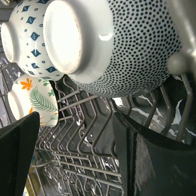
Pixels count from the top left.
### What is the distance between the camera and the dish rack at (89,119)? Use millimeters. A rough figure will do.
Close to 236 mm.

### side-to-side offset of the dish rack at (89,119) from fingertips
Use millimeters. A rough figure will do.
Probably 15 mm right.

